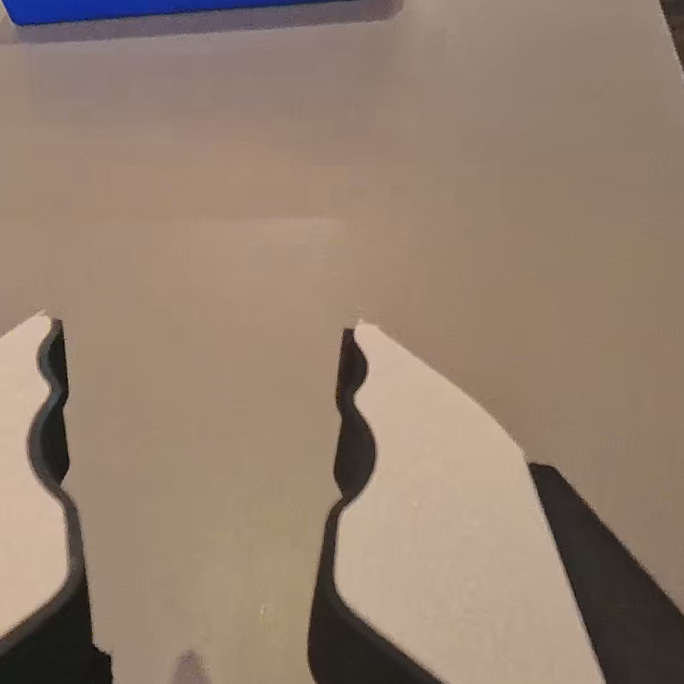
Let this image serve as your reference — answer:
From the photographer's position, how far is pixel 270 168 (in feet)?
1.223

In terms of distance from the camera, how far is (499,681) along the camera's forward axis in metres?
0.067

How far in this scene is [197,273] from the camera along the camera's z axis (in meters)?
0.328

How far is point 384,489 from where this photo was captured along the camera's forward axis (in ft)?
0.289

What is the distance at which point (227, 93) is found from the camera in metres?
0.416

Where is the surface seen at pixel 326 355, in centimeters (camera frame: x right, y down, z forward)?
(-1.1, 0.7, 29.9)

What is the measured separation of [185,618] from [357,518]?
177 mm

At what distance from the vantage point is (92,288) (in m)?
0.323

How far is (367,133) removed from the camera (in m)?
0.388

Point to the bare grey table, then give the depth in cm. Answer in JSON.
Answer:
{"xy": [189, 168], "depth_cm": 37.5}

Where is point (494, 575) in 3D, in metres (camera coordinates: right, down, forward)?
(0.016, 0.027, 0.078)

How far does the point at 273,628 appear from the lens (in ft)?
0.752
